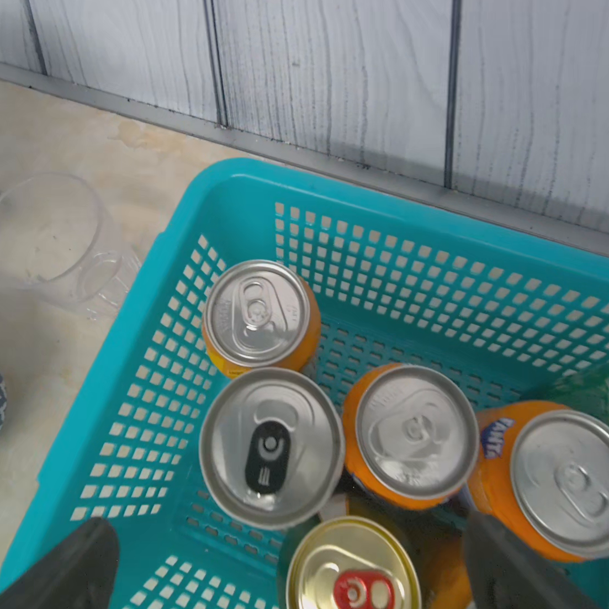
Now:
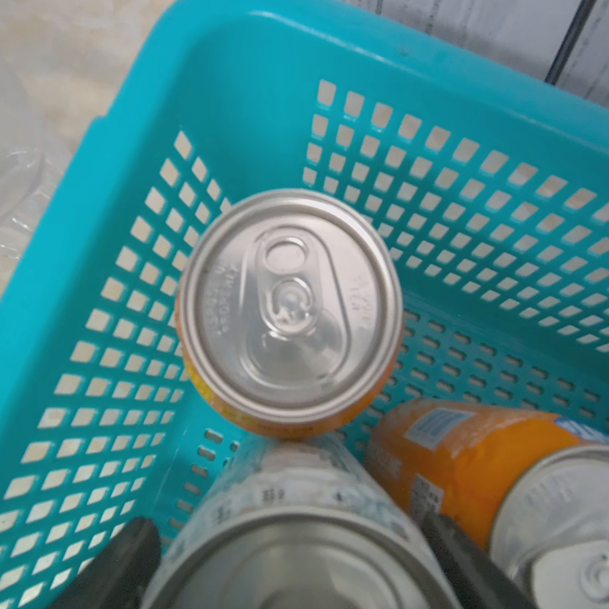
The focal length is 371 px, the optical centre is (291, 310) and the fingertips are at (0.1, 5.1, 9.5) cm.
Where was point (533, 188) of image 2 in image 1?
[399, 247]
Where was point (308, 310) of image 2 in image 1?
[266, 314]
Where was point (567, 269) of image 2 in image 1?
[441, 293]
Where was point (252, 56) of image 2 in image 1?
[237, 194]
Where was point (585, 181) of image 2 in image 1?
[422, 241]
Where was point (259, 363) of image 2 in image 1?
[244, 342]
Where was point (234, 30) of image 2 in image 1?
[227, 184]
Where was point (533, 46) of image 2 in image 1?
[428, 160]
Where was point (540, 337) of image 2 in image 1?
[446, 344]
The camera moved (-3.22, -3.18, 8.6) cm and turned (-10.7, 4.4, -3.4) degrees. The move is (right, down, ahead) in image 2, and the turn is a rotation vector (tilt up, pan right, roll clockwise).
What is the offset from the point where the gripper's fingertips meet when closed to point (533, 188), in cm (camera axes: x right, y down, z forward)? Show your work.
Same point in image 1: (399, 247)
Lens distortion: small
With the camera's turn undone = (399, 247) rotated by (10.7, -4.4, 3.4) degrees = (379, 181)
Shift in x = 379 − 533 = -154 px
Pixels from centre = 379 − 291 = 88 px
Depth = (focal length × move right − pixels from centre × move ahead) ÷ shift = (371 × (-3.22) − 88 × 8.6) ÷ (-154) = (-1194.62 − 756.8) ÷ (-154) = -1951.42 ÷ (-154) = 12.7 cm
Right of the camera ≈ 8.3 cm
Down from the camera ≈ -3.9 cm
Offset = (right, down, depth) − fingertips = (8.3, -3.9, 12.7) − (0.1, 5.1, 9.5) = (8.2, -9.0, 3.2) cm
Would closing now pinch that exact spot? no
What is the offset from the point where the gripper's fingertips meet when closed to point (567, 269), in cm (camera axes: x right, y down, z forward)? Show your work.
Same point in image 1: (441, 293)
Lens distortion: small
With the camera's turn undone = (441, 293) rotated by (10.7, -4.4, 3.4) degrees = (415, 232)
Shift in x = 415 − 567 = -152 px
Pixels from centre = 415 − 291 = 124 px
Depth = (focal length × move right − pixels from centre × move ahead) ÷ shift = (371 × (-3.22) − 124 × 8.6) ÷ (-152) = (-1194.62 − 1066.4) ÷ (-152) = -2261.02 ÷ (-152) = 14.9 cm
Right of the camera = (x − centre x) × depth ÷ focal length = (567 − 291) × 14.9 ÷ 371 = 11.1 cm
Down from the camera = (y − centre y) × depth ÷ focal length = (269 − 310) × 14.9 ÷ 371 = -1.6 cm
Offset = (right, down, depth) − fingertips = (11.1, -1.6, 14.9) − (0.1, 5.1, 9.5) = (11.0, -6.7, 5.4) cm
Would closing now pinch that exact spot? no
